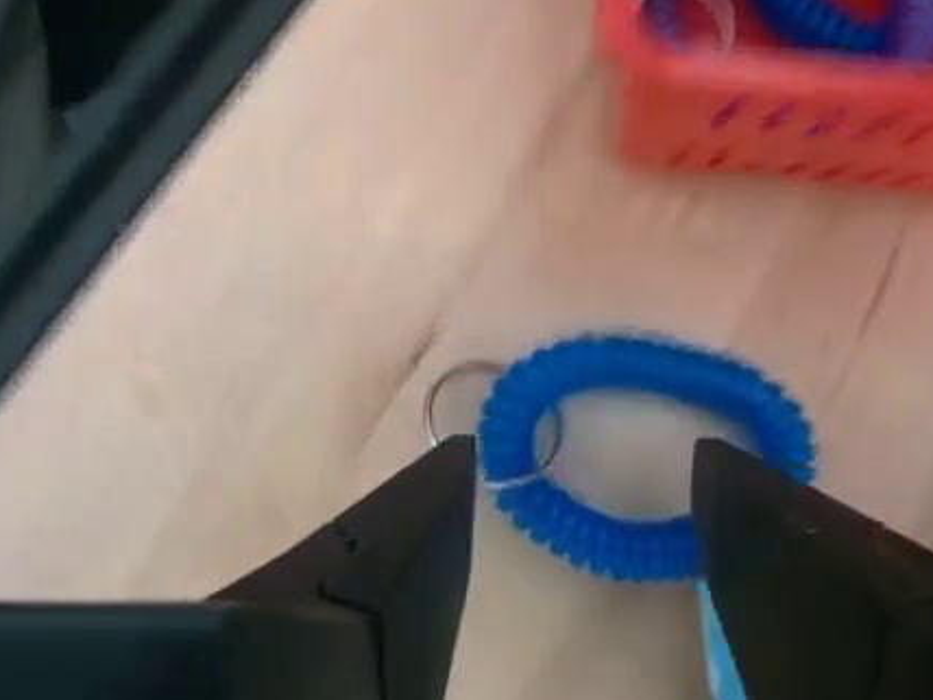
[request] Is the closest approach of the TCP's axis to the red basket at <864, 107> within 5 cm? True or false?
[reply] false
